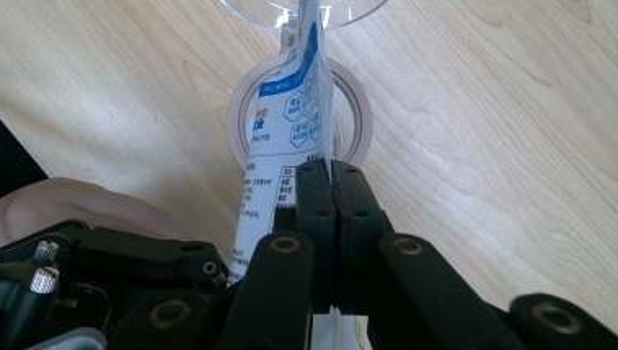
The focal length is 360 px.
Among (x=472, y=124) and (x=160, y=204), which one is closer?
(x=160, y=204)

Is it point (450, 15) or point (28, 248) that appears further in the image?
point (450, 15)

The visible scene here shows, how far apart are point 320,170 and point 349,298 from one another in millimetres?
46

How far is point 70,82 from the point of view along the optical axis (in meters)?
0.270

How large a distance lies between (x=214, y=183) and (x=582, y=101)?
31.3 cm

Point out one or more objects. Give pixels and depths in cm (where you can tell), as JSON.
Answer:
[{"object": "tape roll", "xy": [343, 87], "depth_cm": 19.6}, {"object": "pouch", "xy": [291, 121]}]

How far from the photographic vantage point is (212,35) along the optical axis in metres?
0.279

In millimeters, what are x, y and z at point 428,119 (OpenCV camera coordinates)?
(97, -45, 293)

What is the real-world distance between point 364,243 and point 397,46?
24.8 cm

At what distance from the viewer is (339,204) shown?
0.295ft

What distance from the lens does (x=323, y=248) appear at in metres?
0.084

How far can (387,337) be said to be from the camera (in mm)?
72

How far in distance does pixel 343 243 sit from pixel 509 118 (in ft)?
0.898

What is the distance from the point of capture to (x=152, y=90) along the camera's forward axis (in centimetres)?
27.5

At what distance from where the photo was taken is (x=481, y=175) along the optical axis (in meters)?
0.296

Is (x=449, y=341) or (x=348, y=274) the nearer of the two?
(x=449, y=341)

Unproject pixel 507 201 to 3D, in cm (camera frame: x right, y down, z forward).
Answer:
(16.5, 2.2, 29.8)

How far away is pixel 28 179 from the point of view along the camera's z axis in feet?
0.912
